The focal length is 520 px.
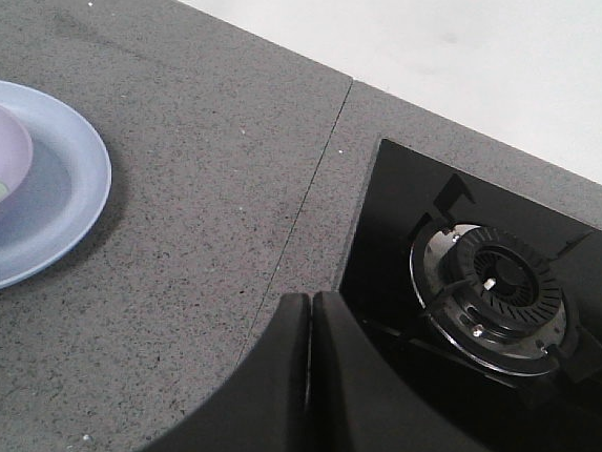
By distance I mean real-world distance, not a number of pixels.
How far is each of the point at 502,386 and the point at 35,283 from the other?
39.3cm

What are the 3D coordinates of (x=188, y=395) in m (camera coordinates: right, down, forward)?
(-0.081, 0.122, 0.385)

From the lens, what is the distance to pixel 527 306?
483 millimetres

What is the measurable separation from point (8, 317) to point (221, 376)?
157mm

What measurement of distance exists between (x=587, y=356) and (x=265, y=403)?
0.482 metres

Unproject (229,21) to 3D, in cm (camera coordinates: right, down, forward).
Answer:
(-9.7, -27.7, 69.4)

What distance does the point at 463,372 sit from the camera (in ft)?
1.499

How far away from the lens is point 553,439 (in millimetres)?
440

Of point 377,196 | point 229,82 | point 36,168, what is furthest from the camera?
point 229,82

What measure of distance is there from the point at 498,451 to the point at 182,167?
37.6 cm

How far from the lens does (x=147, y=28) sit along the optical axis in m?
0.638

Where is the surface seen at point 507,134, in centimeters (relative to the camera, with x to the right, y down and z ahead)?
(28.1, -12.5, 69.7)

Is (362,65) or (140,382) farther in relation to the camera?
(362,65)

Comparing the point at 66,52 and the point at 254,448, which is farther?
the point at 66,52

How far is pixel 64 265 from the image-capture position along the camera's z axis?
42.0 centimetres

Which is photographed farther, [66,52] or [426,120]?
[426,120]

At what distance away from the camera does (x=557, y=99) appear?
0.642 metres

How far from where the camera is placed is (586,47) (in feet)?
1.928

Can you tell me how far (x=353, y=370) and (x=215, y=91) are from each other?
559mm

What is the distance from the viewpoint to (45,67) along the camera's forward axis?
21.55 inches

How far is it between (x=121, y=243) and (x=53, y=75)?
0.736 feet

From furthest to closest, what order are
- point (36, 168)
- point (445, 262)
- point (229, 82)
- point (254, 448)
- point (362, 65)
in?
point (362, 65) → point (229, 82) → point (445, 262) → point (36, 168) → point (254, 448)

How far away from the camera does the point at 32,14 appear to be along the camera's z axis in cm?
59.3
